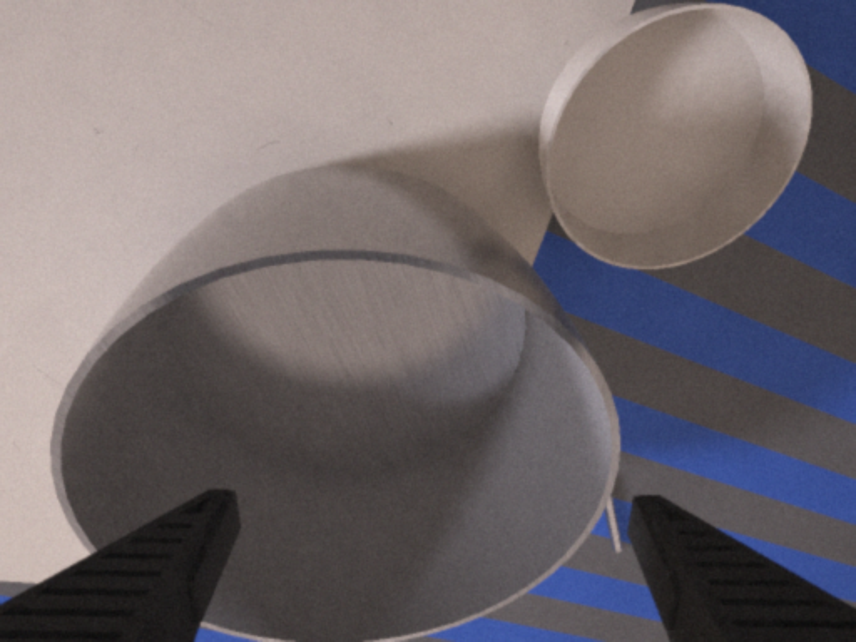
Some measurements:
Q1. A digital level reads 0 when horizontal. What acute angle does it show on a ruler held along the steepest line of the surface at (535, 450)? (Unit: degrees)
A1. 83

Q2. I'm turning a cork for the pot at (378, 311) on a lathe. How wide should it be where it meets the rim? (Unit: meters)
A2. 0.144

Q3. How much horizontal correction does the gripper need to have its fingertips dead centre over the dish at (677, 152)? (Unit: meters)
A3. 0.094

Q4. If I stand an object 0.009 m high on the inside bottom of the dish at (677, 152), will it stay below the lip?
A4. Yes

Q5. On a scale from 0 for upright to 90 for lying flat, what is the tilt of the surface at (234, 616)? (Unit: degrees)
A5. 1

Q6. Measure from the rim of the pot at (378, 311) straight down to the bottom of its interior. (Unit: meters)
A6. 0.071

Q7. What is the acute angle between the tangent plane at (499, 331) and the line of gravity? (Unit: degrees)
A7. 90

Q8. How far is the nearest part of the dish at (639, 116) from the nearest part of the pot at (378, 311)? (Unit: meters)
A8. 0.015

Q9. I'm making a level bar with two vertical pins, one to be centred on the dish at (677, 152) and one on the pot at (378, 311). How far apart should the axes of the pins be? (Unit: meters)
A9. 0.122

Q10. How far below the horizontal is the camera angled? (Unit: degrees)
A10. 56

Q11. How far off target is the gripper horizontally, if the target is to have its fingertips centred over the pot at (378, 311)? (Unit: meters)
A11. 0.029

